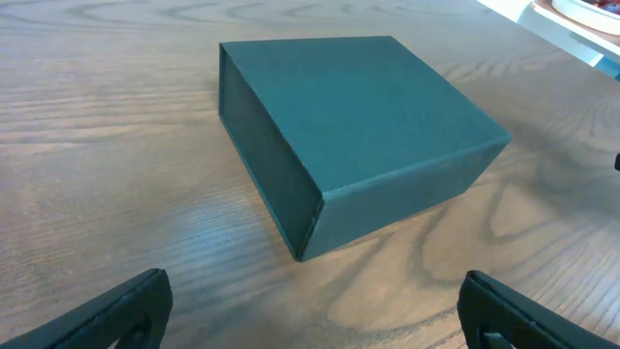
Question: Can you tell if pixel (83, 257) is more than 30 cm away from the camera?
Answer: No

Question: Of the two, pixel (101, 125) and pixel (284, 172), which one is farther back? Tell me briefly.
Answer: That's pixel (101, 125).

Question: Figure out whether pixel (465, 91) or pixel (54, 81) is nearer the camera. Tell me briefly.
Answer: Going with pixel (54, 81).

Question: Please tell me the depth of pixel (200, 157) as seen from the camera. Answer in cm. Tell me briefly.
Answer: Close to 28.7 cm.

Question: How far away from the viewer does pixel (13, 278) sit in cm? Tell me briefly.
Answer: The camera is 19.2 cm from pixel (13, 278).

